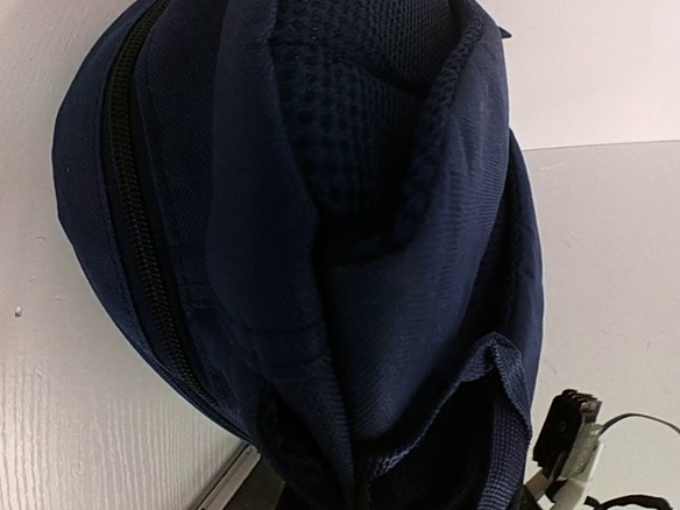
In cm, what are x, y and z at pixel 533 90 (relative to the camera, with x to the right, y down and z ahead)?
(33.6, -28.5, 59.1)

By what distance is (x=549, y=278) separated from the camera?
0.736 m

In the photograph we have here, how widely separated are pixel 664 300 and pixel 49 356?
893mm

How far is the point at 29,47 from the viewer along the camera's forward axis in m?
0.135

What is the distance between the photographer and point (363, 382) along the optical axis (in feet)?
0.229

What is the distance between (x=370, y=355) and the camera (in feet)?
0.227

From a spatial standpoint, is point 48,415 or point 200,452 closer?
point 48,415

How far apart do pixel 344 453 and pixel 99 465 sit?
0.577 feet

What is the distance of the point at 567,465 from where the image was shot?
0.192 metres

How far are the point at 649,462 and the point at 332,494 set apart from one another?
0.849 metres

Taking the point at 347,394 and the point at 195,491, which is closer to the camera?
the point at 347,394

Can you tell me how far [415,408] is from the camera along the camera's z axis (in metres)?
0.076

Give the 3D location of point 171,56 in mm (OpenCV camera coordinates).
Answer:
(-41, -48, 83)

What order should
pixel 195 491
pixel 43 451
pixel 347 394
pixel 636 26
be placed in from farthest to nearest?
pixel 636 26
pixel 195 491
pixel 43 451
pixel 347 394

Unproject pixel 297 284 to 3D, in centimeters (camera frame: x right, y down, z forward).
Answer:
(-0.7, 0.5, 6.8)

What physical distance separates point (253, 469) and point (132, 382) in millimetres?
111

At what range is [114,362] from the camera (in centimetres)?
18.0

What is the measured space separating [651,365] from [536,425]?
266 mm

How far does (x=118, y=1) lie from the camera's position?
6.85 inches

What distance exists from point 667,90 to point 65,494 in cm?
88.3

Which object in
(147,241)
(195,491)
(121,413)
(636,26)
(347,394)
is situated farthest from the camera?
(636,26)

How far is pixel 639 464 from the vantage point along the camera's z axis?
0.547 metres

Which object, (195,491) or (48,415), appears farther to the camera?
(195,491)
